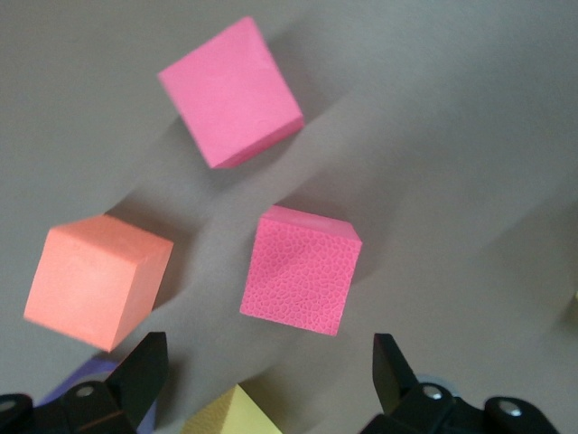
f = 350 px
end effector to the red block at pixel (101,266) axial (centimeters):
5
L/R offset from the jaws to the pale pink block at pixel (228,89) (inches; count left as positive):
1
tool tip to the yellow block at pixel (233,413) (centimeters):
12
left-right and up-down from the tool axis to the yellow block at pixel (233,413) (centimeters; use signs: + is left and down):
3, 9
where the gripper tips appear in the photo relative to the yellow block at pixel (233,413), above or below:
above
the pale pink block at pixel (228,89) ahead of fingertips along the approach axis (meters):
0.04
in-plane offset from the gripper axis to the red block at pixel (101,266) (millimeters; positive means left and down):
106, -30
